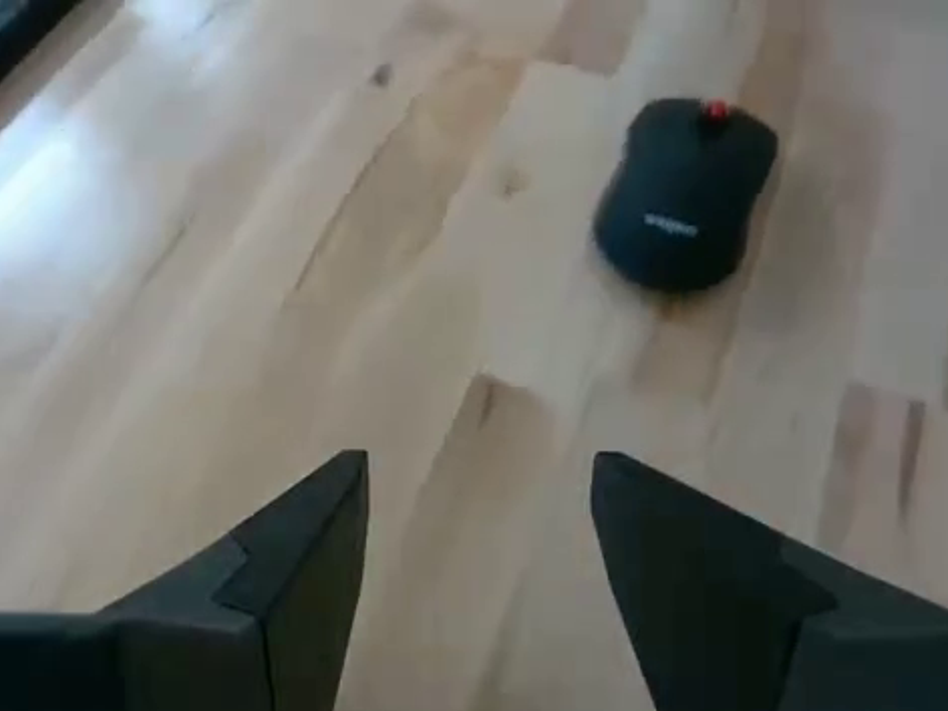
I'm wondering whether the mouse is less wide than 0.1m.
yes
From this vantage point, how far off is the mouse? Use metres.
about 0.247m
